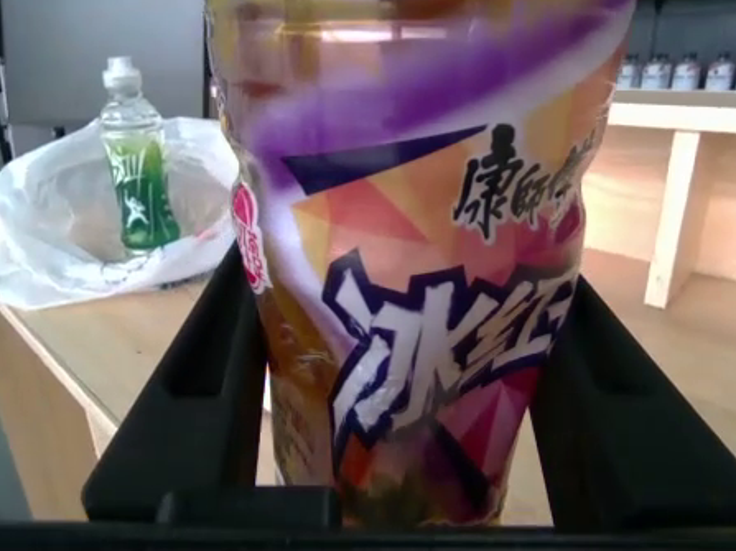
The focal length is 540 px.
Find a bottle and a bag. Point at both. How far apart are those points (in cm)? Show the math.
Bottle: pixel (130, 120), depth ~ 61.8 cm
Bag: pixel (61, 262), depth ~ 62.8 cm
Difference across the image ~ 18.3 cm
Depth difference = 62.8 - 61.8 = 1.0 cm
Distance = sqrt(difference across the image**2 + depth difference**2) = sqrt(18.3**2 + 1.0**2) = 18.3 cm
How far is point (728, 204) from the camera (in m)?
0.51
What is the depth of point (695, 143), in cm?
44.1
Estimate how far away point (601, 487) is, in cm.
7.5
